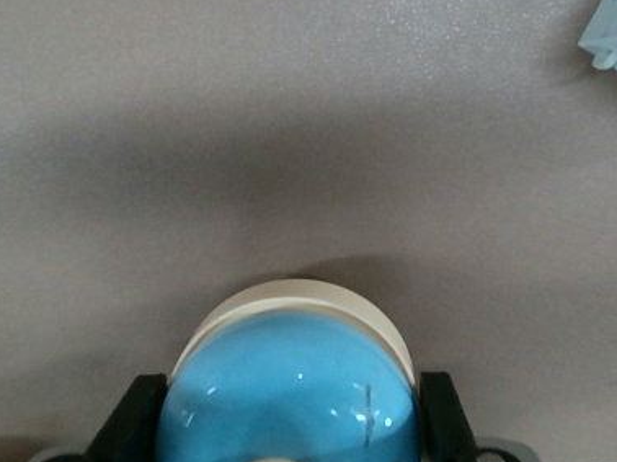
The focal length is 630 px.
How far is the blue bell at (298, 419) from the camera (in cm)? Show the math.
Real span ≈ 5.4 cm
Edge pixels: (160, 419), (418, 419)
Apparent span = 418 - 160 = 258 px
Distance = focal length × real span / apparent span = 630 × 5.4 / 258 = 13.2 cm
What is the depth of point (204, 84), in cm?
16.3
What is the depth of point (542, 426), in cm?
17.3
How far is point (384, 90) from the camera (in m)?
0.16
